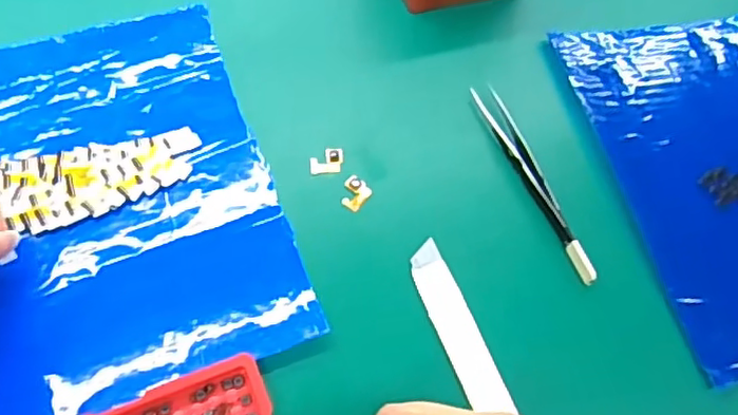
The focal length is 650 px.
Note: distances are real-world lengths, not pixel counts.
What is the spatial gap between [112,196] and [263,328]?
107mm

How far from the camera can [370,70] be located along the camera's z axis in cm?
39.8

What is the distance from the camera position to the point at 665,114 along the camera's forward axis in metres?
0.40

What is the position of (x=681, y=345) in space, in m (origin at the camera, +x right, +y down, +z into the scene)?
(0.154, 0.067, 0.340)

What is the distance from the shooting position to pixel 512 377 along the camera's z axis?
0.32 metres

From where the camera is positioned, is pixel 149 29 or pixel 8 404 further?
pixel 149 29

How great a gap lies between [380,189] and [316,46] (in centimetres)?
10.8

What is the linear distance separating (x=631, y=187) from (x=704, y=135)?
0.221 feet

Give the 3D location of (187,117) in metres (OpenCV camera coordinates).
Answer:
(-0.104, -0.052, 0.362)

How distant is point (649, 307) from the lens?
345 millimetres

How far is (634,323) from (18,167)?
32.8 centimetres

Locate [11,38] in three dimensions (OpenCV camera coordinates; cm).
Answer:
(-21.8, -10.3, 37.6)

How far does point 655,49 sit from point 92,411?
391 millimetres

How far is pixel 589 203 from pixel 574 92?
0.07 m

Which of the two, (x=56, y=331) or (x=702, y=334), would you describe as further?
(x=702, y=334)

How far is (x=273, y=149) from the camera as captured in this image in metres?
0.36

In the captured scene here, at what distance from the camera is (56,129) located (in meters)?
0.35

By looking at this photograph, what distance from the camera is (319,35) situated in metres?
0.40

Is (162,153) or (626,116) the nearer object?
(162,153)

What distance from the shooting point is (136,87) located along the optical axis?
1.207 feet

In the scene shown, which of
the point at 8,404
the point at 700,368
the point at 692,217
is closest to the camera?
the point at 8,404

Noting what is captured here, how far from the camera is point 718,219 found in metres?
0.38

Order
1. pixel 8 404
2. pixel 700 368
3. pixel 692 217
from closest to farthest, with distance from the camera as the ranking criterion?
pixel 8 404
pixel 700 368
pixel 692 217
